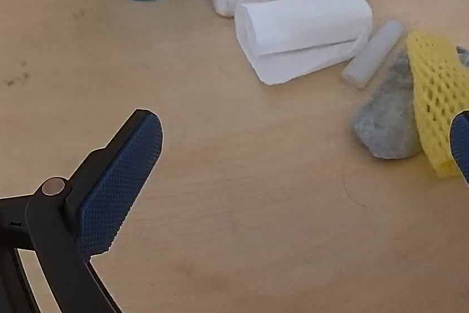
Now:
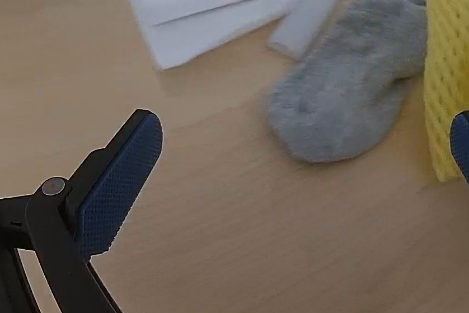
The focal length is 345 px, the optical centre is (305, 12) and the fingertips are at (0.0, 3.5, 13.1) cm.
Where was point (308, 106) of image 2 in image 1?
[380, 123]
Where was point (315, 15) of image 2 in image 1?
[373, 59]
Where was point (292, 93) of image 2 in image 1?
[369, 115]
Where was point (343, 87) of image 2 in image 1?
[401, 110]
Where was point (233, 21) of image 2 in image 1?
[317, 58]
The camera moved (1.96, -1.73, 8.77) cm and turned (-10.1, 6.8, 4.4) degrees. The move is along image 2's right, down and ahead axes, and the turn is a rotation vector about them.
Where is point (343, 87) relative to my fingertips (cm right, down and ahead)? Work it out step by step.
Match in image 1: (401, 110)
Lens distortion: too large to triangulate
Depth by eye ≈ 17.2 cm
Right of the camera = (x − centre x) × depth / focal length = (343 − 305) × 17.2 / 345 = 1.9 cm
Down from the camera = (y − centre y) × depth / focal length = (87 − 12) × 17.2 / 345 = 3.7 cm
From the fingertips = (right, down, depth) − fingertips = (1.9, 3.7, 17.2) − (0.0, 3.5, 13.1) = (1.9, 0.2, 4.1) cm
Between the fingers? no
